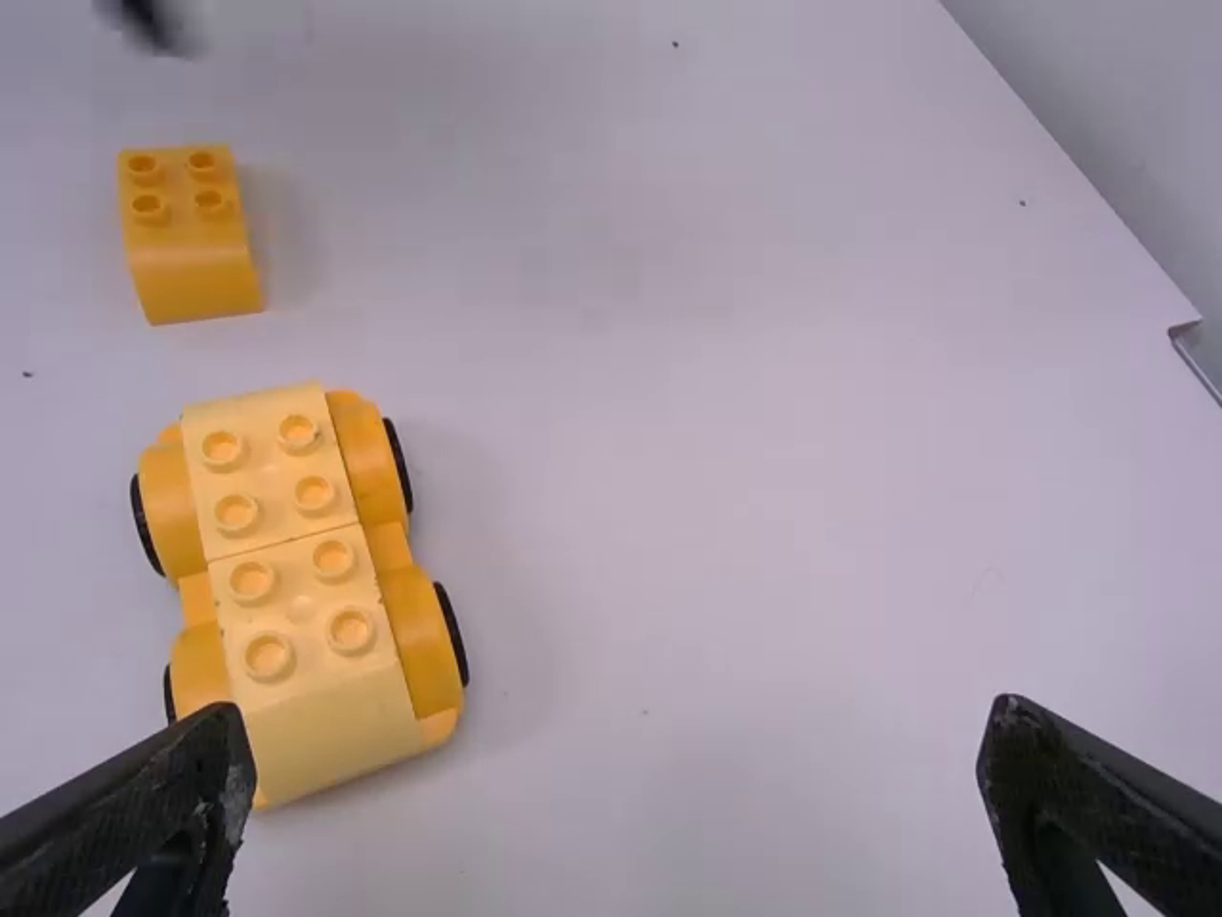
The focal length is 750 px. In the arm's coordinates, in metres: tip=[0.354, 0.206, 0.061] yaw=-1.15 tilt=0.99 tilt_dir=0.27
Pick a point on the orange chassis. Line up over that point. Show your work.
Orange chassis: at (392, 551)
Spot straight below the gripper: (529, 816)
Gap right in the picture ~ -0.039 m
Gap up in the picture ~ 0.055 m
Picture right, in the arm's axes = (cos(yaw), sin(yaw)) = (cos(-1.15), sin(-1.15)) = (0.408, -0.913)
Picture up, in the arm's axes = (-sin(yaw), cos(yaw)) = (0.913, 0.408)
Move = gap right * picture right + gap up * picture up = -0.039 * (0.408, -0.913) + 0.055 * (0.913, 0.408) = (0.034, 0.058) m
New position = tip + move = (0.354, 0.206) + (0.034, 0.058) = (0.388, 0.264) m
Length of the move = sqrt(0.034**2 + 0.058**2) = 0.067 m
Lined up already (within 0.02 m)? 0.067 >= 0.02, so no
